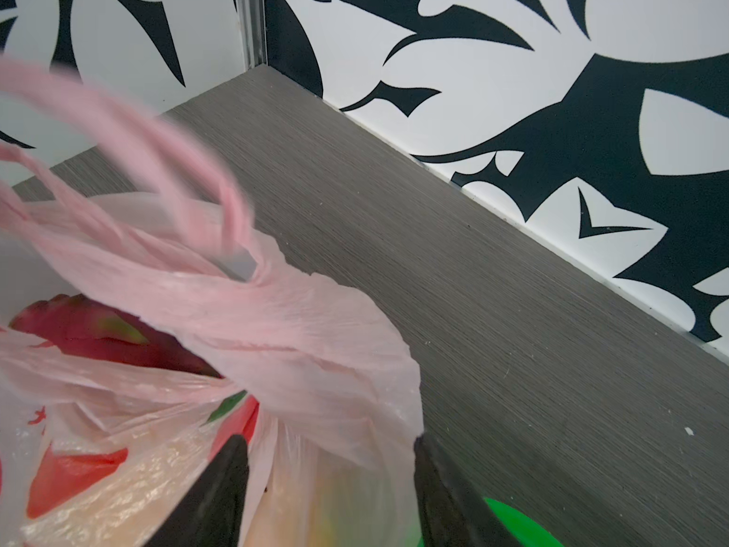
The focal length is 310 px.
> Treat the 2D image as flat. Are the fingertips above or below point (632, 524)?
above
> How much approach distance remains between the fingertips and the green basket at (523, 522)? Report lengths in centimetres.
roughly 3.3 centimetres
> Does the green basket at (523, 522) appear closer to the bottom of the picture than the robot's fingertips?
yes
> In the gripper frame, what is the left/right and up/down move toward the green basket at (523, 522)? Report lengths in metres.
0.107 metres right, 0.107 metres down
